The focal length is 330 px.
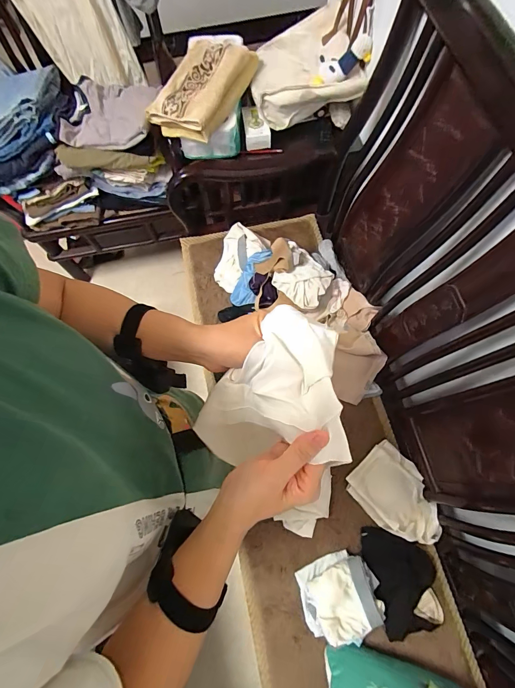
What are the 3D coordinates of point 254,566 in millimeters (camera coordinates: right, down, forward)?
(-6, 574, 844)

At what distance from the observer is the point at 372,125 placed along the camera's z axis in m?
0.94

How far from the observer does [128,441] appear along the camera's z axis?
345 mm

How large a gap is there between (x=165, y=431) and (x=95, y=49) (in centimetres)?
145.1

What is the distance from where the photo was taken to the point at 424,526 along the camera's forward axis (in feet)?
2.77

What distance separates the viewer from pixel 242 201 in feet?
3.76

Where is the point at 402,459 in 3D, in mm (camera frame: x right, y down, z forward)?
(408, 326, 920)

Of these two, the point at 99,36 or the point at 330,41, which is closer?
the point at 330,41

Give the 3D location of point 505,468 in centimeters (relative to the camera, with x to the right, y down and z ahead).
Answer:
(46.6, 23.4, 61.5)

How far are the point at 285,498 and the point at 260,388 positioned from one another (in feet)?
0.35

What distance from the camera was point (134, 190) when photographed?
1.17 metres

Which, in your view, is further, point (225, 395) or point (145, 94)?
point (145, 94)

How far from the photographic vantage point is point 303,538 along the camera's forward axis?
861 mm

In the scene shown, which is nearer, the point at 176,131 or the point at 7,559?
the point at 7,559

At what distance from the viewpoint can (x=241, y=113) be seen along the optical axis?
40.95 inches

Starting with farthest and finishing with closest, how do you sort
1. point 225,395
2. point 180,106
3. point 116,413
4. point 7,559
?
1. point 180,106
2. point 225,395
3. point 116,413
4. point 7,559

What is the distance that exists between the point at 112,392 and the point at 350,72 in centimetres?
111.7

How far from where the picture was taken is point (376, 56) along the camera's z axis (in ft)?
2.95

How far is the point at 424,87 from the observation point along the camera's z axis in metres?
0.70

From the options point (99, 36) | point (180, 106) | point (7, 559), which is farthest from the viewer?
point (99, 36)

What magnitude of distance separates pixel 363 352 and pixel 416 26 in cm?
74.9

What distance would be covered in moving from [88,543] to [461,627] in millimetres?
1012

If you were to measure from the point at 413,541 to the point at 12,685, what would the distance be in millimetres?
914
